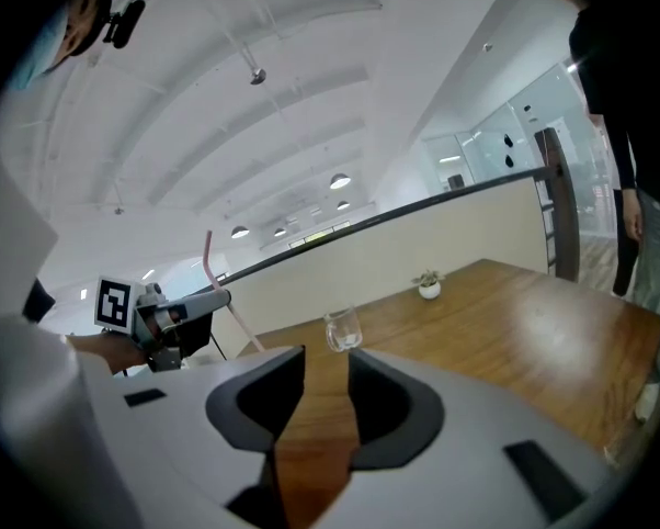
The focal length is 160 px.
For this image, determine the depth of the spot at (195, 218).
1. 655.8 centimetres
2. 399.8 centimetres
2. 399.8 centimetres
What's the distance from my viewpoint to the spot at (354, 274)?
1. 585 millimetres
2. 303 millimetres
1. 585 millimetres
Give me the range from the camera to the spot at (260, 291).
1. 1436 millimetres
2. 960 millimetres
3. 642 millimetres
3. 642 millimetres
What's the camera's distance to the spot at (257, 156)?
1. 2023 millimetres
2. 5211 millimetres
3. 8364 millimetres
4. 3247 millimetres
4. 3247 millimetres
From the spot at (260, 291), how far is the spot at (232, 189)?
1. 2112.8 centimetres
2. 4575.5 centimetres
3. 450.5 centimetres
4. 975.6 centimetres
3. 450.5 centimetres
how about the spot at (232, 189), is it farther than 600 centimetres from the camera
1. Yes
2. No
2. No
